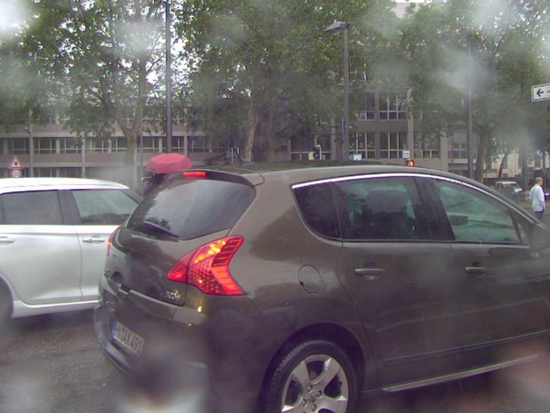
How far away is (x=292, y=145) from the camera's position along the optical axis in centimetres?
6276

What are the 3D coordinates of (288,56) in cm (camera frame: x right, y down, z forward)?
(68, -781, 3037)

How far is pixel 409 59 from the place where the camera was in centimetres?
4526

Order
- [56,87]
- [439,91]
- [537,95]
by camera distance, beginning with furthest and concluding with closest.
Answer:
[439,91], [56,87], [537,95]

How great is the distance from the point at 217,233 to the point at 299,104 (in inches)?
1518

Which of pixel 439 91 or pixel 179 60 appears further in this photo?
pixel 439 91

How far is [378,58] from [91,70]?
22.7m

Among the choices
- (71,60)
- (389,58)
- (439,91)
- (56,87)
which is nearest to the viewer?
(56,87)

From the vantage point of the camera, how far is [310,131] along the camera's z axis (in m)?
54.0

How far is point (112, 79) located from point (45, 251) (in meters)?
30.6

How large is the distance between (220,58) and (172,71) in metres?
3.80

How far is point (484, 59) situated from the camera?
5113 cm

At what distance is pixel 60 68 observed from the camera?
3316 cm

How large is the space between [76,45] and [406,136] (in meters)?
40.2

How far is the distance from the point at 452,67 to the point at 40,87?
103 feet

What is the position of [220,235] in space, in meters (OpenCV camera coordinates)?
(-0.29, 0.15, 2.96)

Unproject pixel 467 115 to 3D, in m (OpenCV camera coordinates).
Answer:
(14.65, -6.74, 44.37)

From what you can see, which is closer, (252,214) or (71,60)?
(252,214)

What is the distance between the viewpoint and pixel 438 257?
3.72m

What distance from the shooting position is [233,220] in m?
3.03

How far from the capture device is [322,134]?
182 ft

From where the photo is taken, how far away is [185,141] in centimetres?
6072

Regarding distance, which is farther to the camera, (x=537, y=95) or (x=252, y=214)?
(x=537, y=95)
